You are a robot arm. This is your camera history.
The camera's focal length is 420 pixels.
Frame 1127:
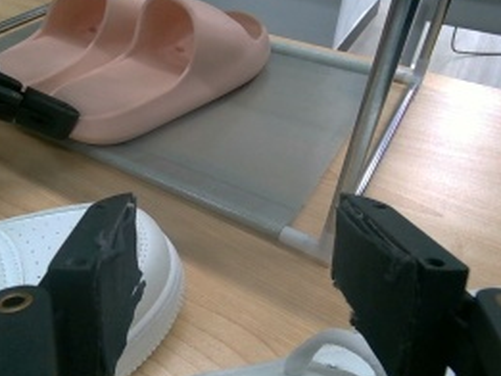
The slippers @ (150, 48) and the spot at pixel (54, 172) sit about sixteen centimetres from each other.
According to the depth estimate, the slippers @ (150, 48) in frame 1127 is forty centimetres from the camera.
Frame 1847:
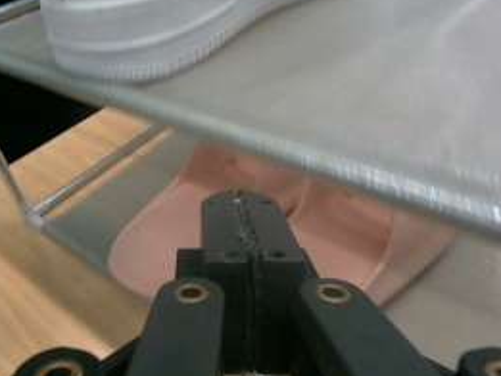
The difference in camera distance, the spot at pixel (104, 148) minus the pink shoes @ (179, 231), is sixteen centimetres.
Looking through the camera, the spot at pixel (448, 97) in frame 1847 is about seventeen centimetres away.
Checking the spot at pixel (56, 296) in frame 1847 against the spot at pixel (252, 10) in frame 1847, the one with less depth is the spot at pixel (252, 10) in frame 1847.
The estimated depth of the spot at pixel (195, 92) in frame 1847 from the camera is eighteen centimetres.
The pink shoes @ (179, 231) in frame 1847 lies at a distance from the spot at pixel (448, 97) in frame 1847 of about twenty-two centimetres.
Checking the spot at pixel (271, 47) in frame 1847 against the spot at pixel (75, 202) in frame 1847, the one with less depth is the spot at pixel (271, 47) in frame 1847.
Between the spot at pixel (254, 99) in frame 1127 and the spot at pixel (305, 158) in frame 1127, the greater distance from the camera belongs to the spot at pixel (254, 99) in frame 1127.
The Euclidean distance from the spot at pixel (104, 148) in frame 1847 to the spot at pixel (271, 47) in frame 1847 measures thirty-three centimetres.
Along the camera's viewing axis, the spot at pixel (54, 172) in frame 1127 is thirty-one centimetres out.
